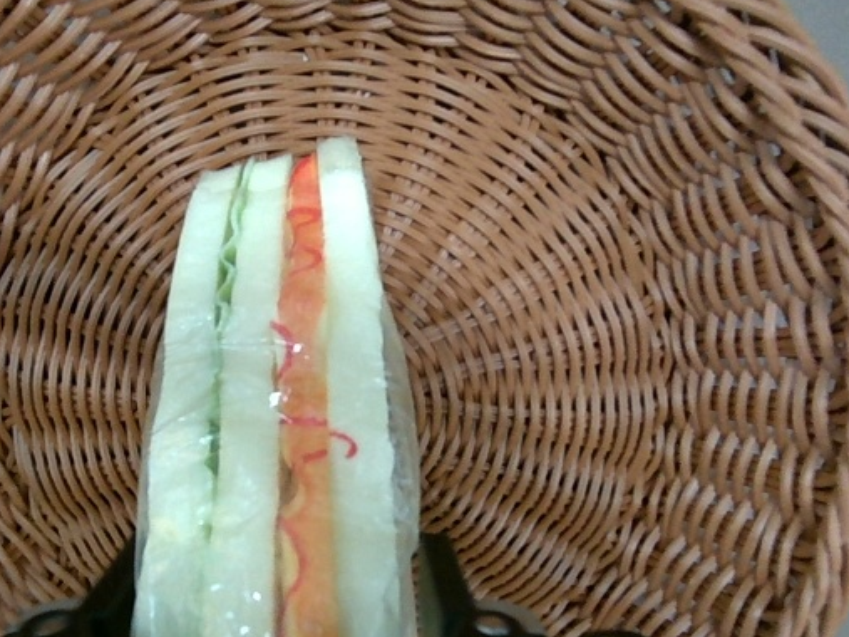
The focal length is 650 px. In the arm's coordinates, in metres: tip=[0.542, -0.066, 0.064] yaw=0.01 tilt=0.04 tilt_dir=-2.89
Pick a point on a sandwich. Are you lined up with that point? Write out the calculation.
Sandwich: pixel (282, 445)
Spot straight below the gripper: (294, 560)
Offset right in the image ≈ 0.002 m
Offset up in the image ≈ 0.042 m
Image right, in the arm's axes = (cos(yaw), sin(yaw)) = (cos(0.01), sin(0.01)) = (1.000, 0.010)
Image up, in the arm's axes = (-sin(yaw), cos(yaw)) = (-0.010, 1.000)
Move = offset right × image right + offset up × image up = 0.002 × (1.000, 0.010) + 0.042 × (-0.010, 1.000) = (0.002, 0.042) m
New position = tip + move = (0.542, -0.066) + (0.002, 0.042) = (0.544, -0.024) m
Distance to move = √(0.002² + 0.042²) = 0.042 m
Lined up (within 0.02 m)? 0.042 ≥ 0.02, so no
